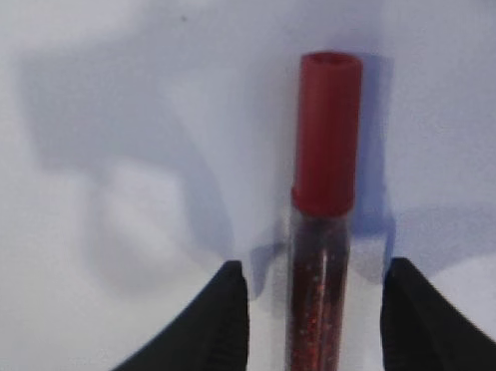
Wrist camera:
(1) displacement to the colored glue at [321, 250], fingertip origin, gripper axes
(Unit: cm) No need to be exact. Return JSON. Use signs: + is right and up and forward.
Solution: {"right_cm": 0, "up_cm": 1, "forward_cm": -1}
